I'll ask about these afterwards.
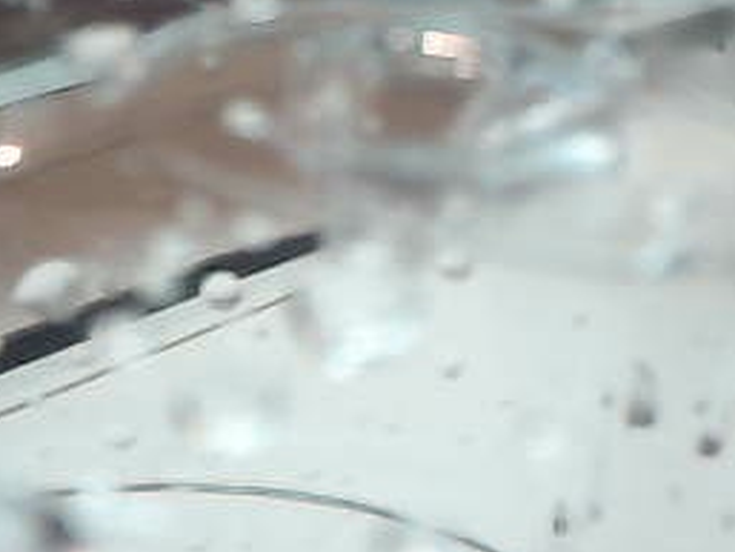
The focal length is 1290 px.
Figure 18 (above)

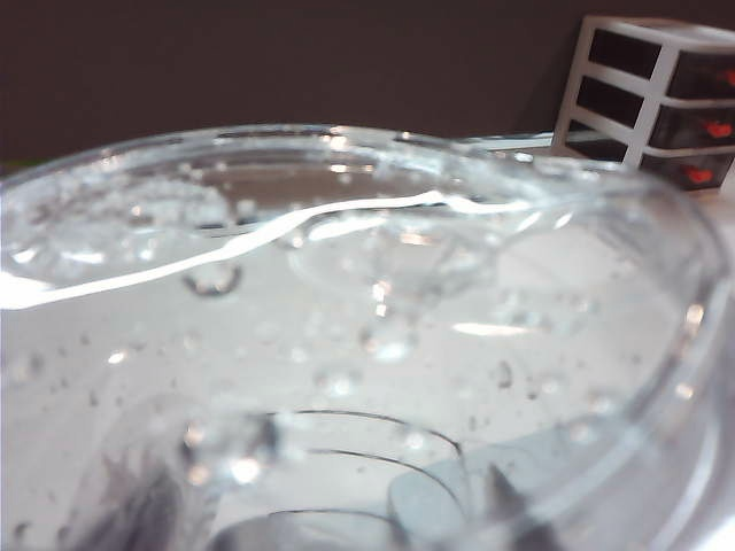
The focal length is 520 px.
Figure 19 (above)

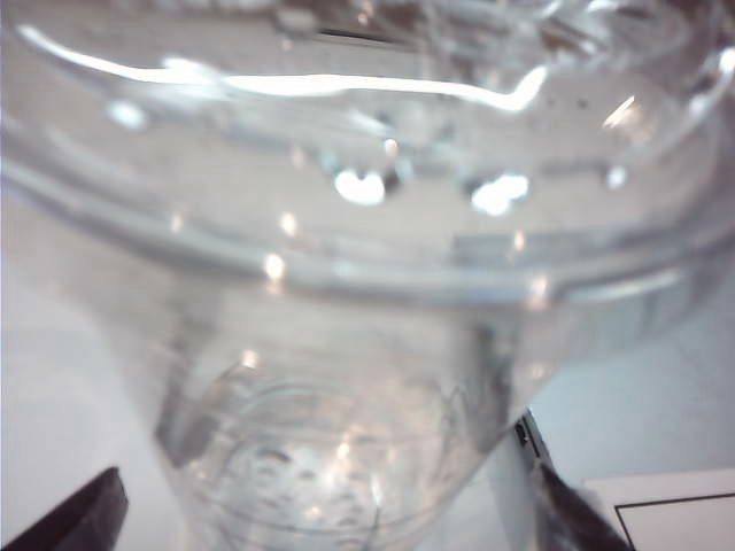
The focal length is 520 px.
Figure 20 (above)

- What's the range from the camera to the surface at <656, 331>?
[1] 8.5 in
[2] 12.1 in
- 1
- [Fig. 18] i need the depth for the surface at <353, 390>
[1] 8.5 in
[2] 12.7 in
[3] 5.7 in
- 2
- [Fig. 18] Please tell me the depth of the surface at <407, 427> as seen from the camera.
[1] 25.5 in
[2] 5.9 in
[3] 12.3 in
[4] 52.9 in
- 3
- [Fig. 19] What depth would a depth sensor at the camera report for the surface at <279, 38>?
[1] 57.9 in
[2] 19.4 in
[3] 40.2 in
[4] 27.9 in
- 2
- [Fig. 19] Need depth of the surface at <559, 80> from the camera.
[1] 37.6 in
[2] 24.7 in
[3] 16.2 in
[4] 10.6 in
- 2
